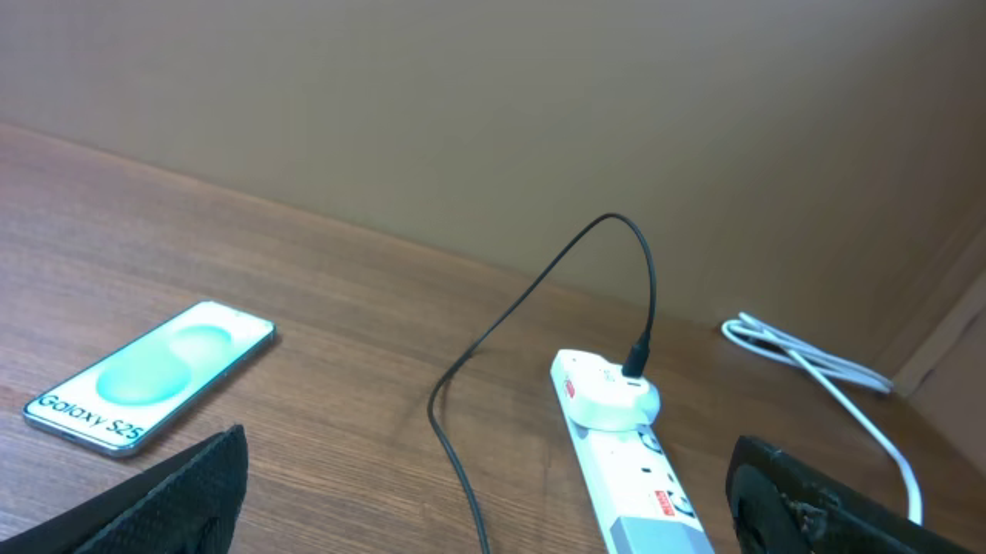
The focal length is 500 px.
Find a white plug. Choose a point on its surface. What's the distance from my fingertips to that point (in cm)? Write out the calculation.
Where the fingertips would meet: pixel (487, 458), depth ≈ 9.5 cm
White plug: pixel (610, 402), depth ≈ 36.1 cm
Forward = object depth − fingertip depth = 36.1 − 9.5 = 26.6 cm
Right of the fingertips ≈ 8.9 cm
Down from the fingertips ≈ 5.7 cm
Total distance = √(forward² + right² + down²) = √(26.6² + 8.9² + 5.7²) = 28.6 cm
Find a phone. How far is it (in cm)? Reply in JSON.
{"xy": [117, 400], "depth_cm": 29.6}
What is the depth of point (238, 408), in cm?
32.6
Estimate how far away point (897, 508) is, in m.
0.433
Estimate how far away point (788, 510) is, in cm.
7.6
